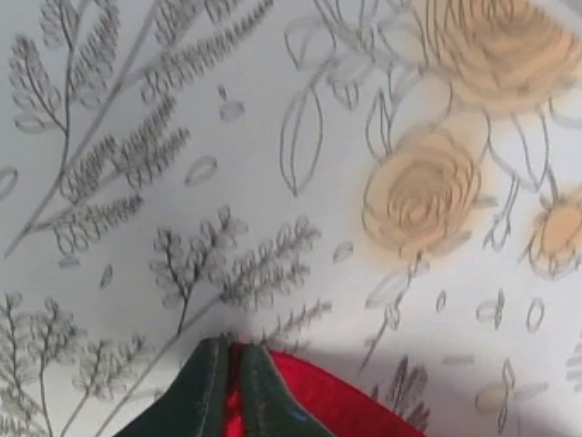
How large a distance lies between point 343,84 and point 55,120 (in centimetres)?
5.5

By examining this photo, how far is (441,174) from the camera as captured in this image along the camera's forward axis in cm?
14.6

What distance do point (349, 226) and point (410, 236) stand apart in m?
0.01

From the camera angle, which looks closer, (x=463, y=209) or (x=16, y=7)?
(x=16, y=7)

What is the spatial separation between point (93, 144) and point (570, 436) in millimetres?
154

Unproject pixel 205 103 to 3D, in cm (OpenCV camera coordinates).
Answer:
(-1.6, -2.1, 12.7)

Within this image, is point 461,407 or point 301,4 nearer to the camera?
point 301,4

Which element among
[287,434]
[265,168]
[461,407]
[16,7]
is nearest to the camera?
[287,434]

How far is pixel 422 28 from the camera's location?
0.436 ft

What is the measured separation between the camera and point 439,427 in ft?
0.58

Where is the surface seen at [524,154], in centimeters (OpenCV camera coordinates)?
(5.0, -1.3, 15.0)

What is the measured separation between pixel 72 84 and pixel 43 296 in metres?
0.04

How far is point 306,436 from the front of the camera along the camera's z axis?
0.09 m

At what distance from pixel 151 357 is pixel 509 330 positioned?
3.49 inches

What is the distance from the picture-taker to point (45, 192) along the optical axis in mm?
124

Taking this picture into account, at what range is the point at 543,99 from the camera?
0.479ft

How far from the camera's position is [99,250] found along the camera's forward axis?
13.2cm

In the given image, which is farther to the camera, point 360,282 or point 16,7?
point 360,282

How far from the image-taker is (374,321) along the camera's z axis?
15.7 cm

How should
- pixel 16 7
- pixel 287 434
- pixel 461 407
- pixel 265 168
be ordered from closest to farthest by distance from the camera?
1. pixel 287 434
2. pixel 16 7
3. pixel 265 168
4. pixel 461 407

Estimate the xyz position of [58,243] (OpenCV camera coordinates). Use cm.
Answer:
(-4.6, 0.5, 12.9)

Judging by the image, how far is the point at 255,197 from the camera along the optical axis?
0.448ft

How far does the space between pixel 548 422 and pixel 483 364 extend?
0.110 ft
